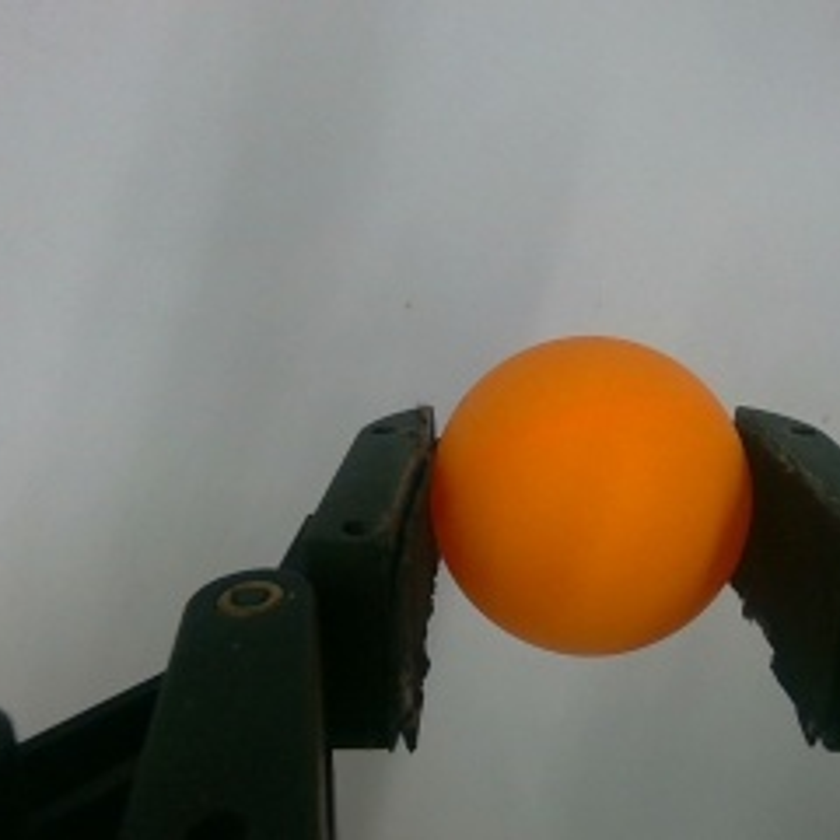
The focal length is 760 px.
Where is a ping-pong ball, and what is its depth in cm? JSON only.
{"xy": [593, 470], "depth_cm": 7.6}
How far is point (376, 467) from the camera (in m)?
0.08
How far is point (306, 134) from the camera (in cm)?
23.6
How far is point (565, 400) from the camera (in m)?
0.08
